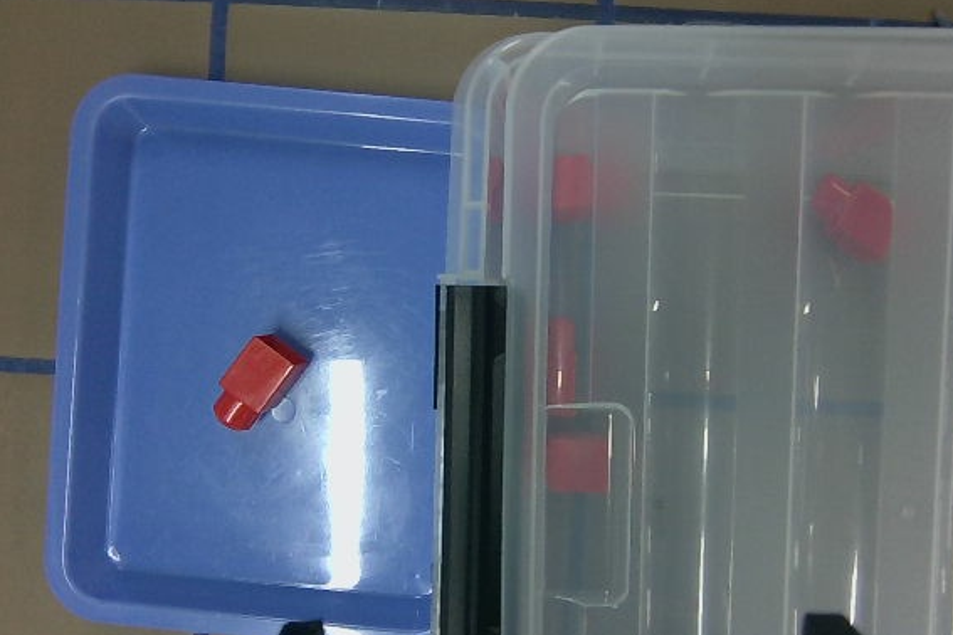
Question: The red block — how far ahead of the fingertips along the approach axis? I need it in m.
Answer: Still 0.300 m.

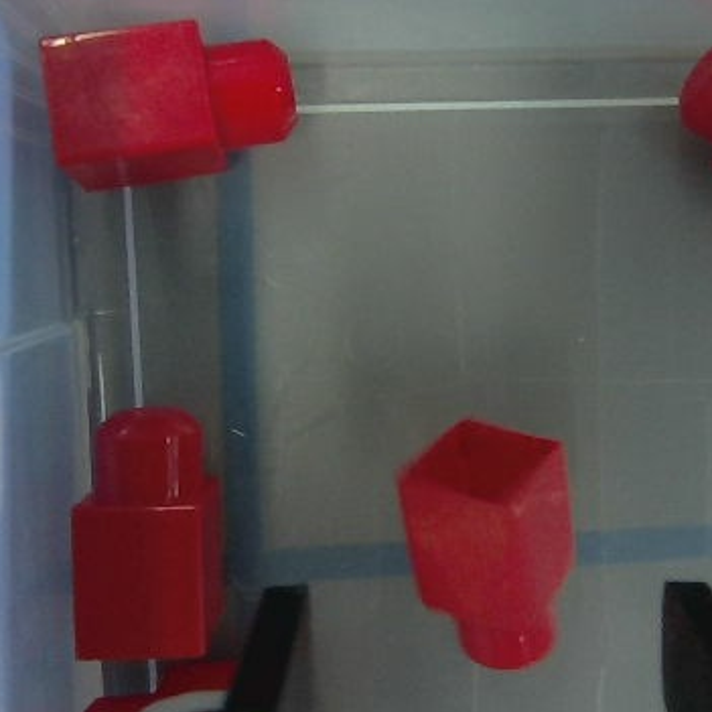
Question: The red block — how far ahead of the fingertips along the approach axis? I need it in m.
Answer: Still 0.057 m.

